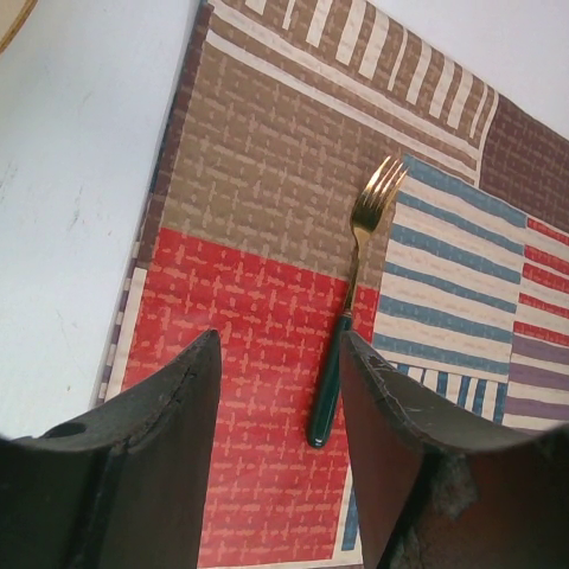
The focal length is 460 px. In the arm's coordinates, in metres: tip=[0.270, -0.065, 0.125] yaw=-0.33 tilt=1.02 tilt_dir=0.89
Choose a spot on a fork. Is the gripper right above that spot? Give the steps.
Fork: at (378, 195)
Spot straight below the gripper: (177, 329)
Gap right in the picture ~ 0.139 m
Gap up in the picture ~ 0.088 m
Picture right, in the arm's axes = (cos(yaw), sin(yaw)) = (cos(-0.33), sin(-0.33)) = (0.946, -0.324)
Picture up, in the arm's axes = (-sin(yaw), cos(yaw)) = (0.324, 0.946)
Move = gap right * picture right + gap up * picture up = 0.139 * (0.946, -0.324) + 0.088 * (0.324, 0.946) = (0.160, 0.038) m
New position = tip + move = (0.270, -0.065) + (0.160, 0.038) = (0.430, -0.027) m
Distance to move = sqrt(0.160**2 + 0.038**2) = 0.164 m
Lined up (within 0.02 m)? 0.164 >= 0.02, so no
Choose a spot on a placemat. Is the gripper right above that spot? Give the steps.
Placemat: at (493, 299)
Spot straight below the gripper: (177, 329)
Gap right in the picture ~ 0.263 m
Gap up in the picture ~ 0.016 m
Picture right, in the arm's axes = (cos(yaw), sin(yaw)) = (cos(-0.33), sin(-0.33)) = (0.946, -0.324)
Picture up, in the arm's axes = (-sin(yaw), cos(yaw)) = (0.324, 0.946)
Move = gap right * picture right + gap up * picture up = 0.263 * (0.946, -0.324) + 0.016 * (0.324, 0.946) = (0.254, -0.070) m
New position = tip + move = (0.270, -0.065) + (0.254, -0.070) = (0.524, -0.135) m
Distance to move = sqrt(0.254**2 + (-0.070)**2) = 0.263 m
Lined up (within 0.02 m)? 0.263 >= 0.02, so no
